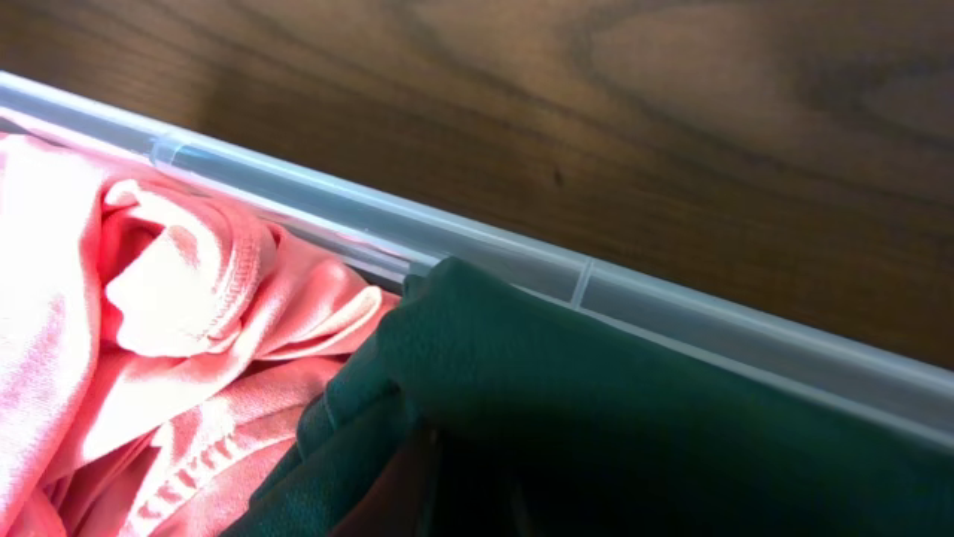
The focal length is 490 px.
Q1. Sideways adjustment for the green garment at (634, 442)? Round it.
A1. The side-to-side move that centers the gripper on the green garment at (634, 442) is 3 centimetres right.

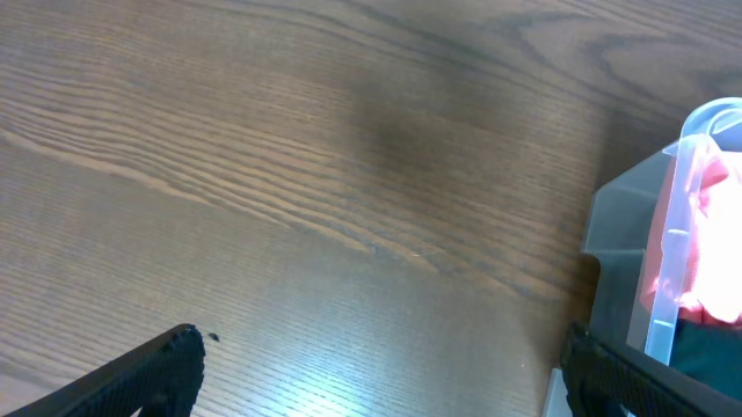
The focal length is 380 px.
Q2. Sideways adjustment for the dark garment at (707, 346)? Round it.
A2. The side-to-side move that centers the gripper on the dark garment at (707, 346) is 17 centimetres right.

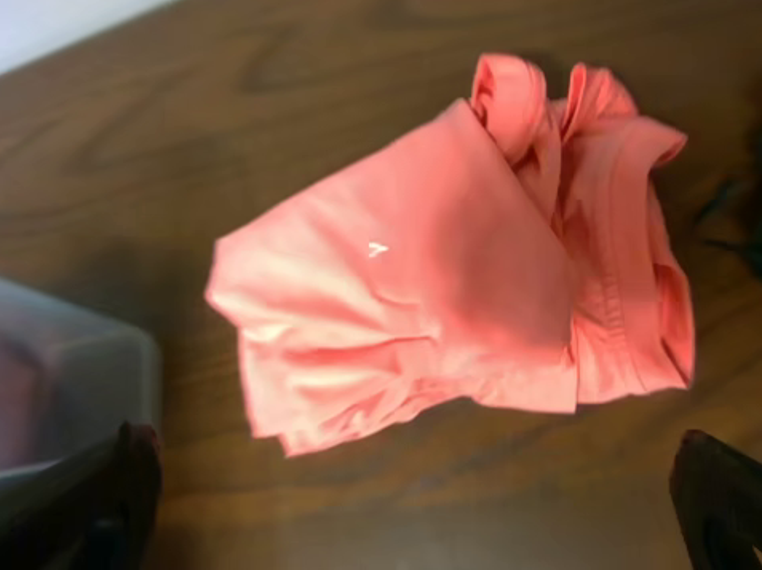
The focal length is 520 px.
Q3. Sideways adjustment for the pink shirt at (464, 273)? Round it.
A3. The side-to-side move that centers the gripper on the pink shirt at (464, 273) is 2 centimetres right.

